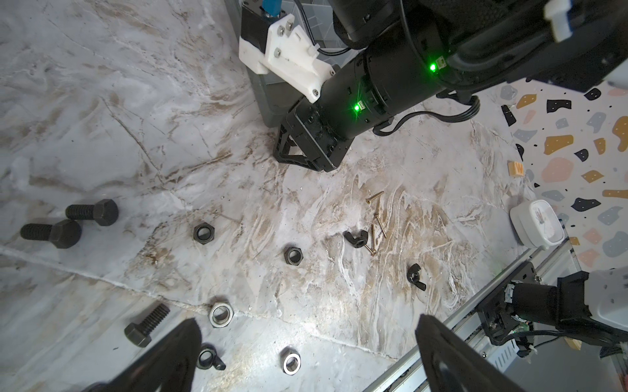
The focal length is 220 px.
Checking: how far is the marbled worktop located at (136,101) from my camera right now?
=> 0.248 m.
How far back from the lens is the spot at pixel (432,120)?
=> 0.440 m.
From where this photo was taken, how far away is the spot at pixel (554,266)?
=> 0.513 m.
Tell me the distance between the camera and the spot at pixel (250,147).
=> 0.289 m.
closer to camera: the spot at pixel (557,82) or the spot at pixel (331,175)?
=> The spot at pixel (557,82).
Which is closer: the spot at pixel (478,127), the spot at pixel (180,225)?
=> The spot at pixel (180,225).
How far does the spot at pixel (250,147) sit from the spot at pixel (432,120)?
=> 0.367 m.
